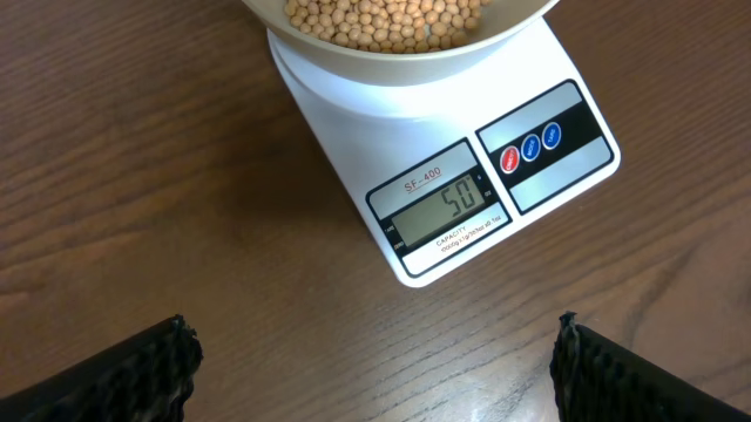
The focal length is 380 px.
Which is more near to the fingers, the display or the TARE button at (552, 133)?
display
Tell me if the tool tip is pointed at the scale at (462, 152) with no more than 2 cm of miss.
No.
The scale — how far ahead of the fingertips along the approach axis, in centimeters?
13.7
